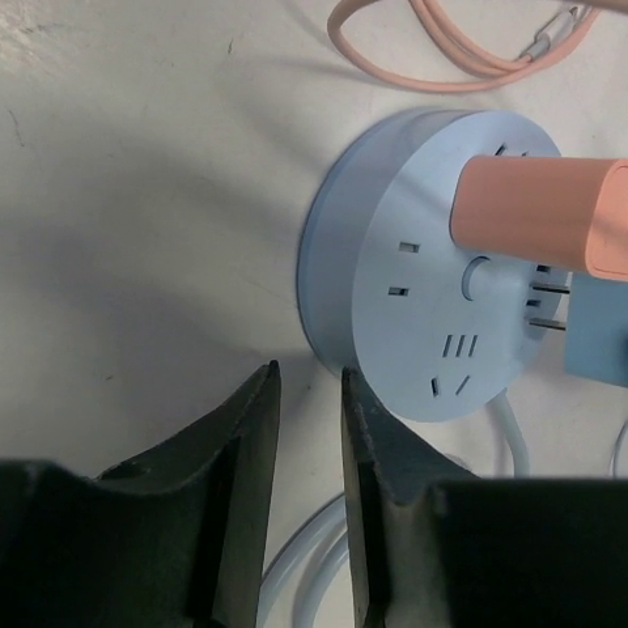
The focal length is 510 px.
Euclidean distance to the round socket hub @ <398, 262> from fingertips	4.2 cm.
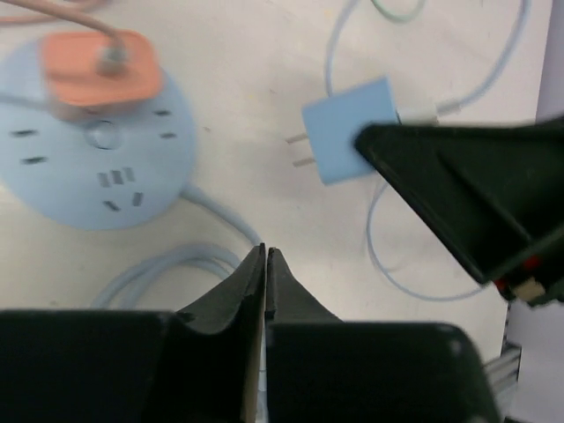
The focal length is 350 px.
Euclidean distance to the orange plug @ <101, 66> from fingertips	10.2 cm.
